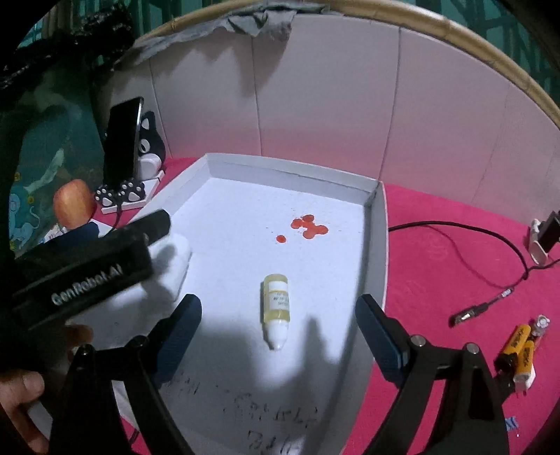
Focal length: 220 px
I need to know whether the small yellowish dropper bottle at <275, 308> is narrow enough for fingers that open to 1 cm. Is it? Return a boolean. -> False
The white tray at <380, 245> stays put; if you carried the white bottle at <175, 259> there, would you move it right or left across the image? -> right
Is the small yellowish dropper bottle at <275, 308> on the right-hand or left-hand side of the white tray at <380, 245> in this picture? -> left
